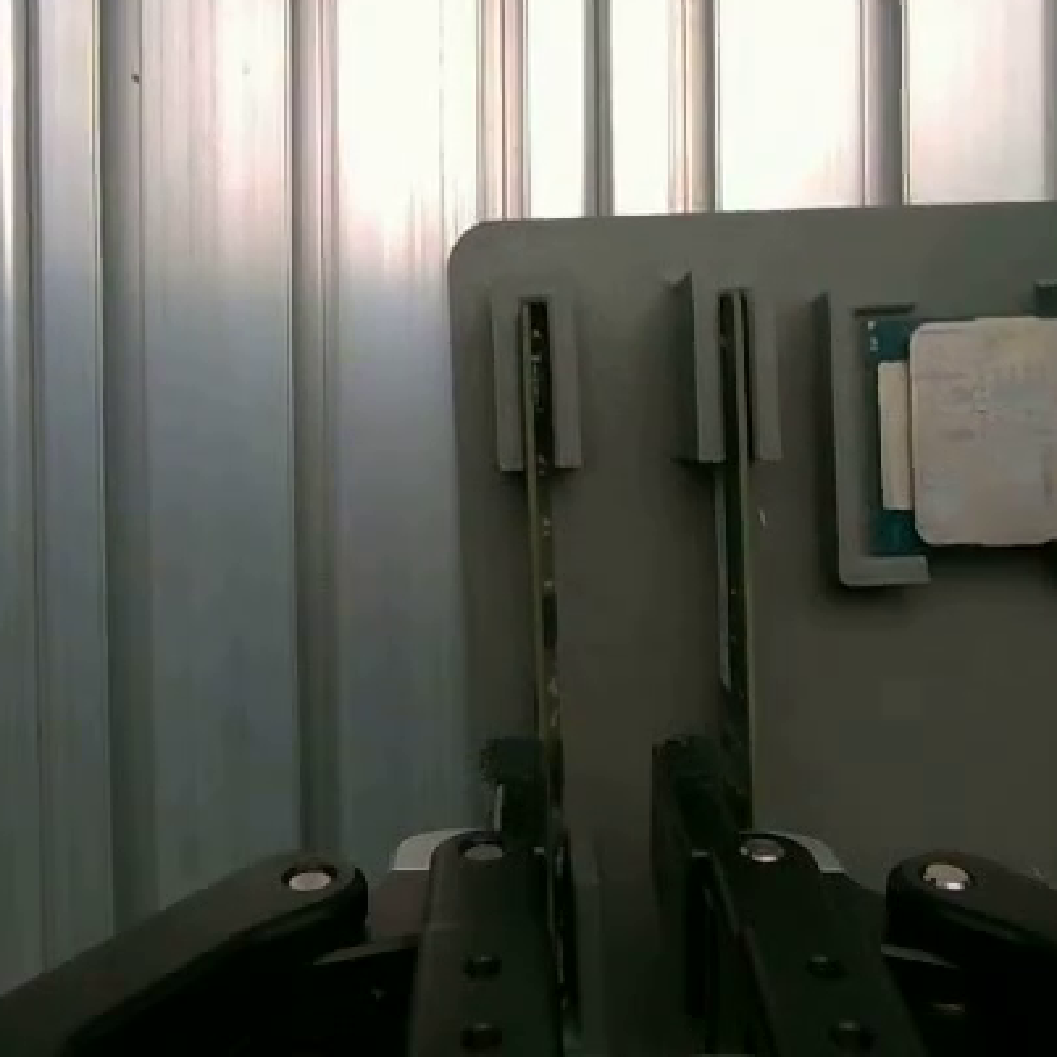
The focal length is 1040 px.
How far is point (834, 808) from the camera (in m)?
0.21
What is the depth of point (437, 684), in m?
0.21
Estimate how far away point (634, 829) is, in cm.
21.0
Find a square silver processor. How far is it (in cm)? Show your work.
Pixel: (1013, 406)
Edges: (1001, 320), (1009, 546)
Span in the image = √((1009 - 1001)² + (546 - 320)²) = 226 px
Actual span ≈ 4.3 cm
Distance = focal length · actual span / span in the image = 1040 · 4.3 / 226 = 19.8 cm
